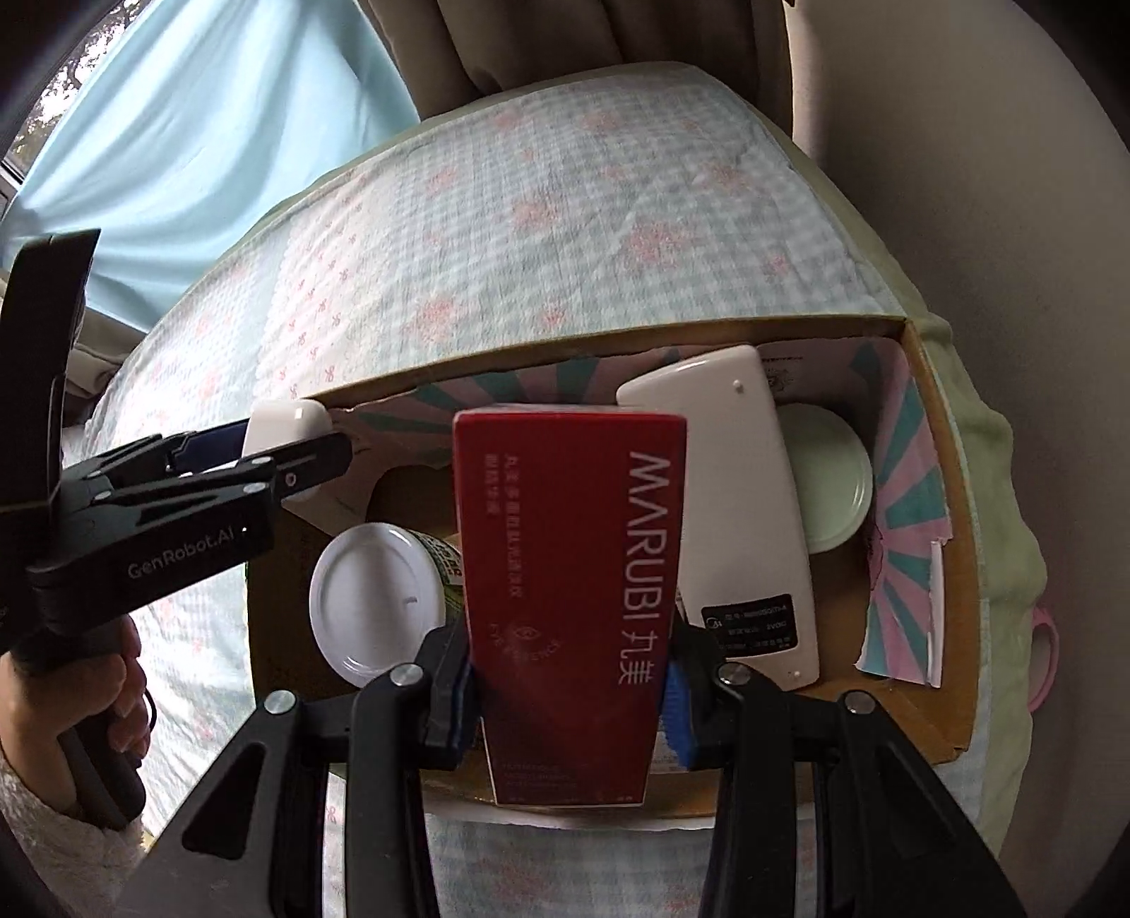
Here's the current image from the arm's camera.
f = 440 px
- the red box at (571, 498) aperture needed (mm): 42
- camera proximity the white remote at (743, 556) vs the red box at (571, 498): red box
